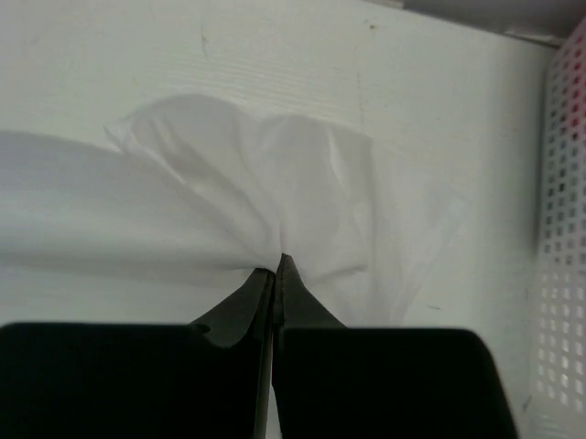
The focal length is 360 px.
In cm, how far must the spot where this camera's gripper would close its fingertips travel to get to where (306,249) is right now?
10.1

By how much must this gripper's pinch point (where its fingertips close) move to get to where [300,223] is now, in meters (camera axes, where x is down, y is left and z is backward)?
(-0.018, -0.012, -0.103)

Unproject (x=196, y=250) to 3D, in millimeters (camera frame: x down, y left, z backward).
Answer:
(17, 65, -242)

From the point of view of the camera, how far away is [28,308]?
228 millimetres

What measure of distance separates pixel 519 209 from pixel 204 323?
0.928ft

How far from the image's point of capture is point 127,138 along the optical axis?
0.249 metres

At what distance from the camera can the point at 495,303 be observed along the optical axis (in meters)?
0.266

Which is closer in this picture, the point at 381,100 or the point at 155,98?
the point at 155,98

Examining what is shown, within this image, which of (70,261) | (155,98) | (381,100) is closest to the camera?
(70,261)

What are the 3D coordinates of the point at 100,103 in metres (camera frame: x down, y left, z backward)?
(-0.085, 0.136, -0.250)

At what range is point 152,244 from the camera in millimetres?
239

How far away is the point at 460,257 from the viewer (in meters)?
0.268

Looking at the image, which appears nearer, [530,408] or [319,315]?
[319,315]

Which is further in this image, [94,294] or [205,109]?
[205,109]

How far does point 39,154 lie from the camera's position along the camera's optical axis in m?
0.241

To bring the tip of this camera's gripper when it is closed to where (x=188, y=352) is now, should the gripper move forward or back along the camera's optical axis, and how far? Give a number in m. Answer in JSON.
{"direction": "back", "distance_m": 0.116}

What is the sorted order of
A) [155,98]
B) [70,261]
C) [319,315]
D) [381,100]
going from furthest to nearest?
[381,100]
[155,98]
[70,261]
[319,315]

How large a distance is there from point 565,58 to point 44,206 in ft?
1.273

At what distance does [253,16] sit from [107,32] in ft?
0.352

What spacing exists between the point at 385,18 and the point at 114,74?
0.212m

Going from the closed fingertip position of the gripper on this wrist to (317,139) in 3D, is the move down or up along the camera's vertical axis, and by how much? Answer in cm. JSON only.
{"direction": "up", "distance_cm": 8.0}

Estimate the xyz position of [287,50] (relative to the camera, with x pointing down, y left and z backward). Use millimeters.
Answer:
(-133, 4, -272)

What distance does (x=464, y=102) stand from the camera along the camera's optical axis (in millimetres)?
285

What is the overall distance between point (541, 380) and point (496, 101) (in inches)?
8.41

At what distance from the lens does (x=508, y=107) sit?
28.9 cm

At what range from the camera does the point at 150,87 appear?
256mm

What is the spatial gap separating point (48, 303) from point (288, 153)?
0.621 feet
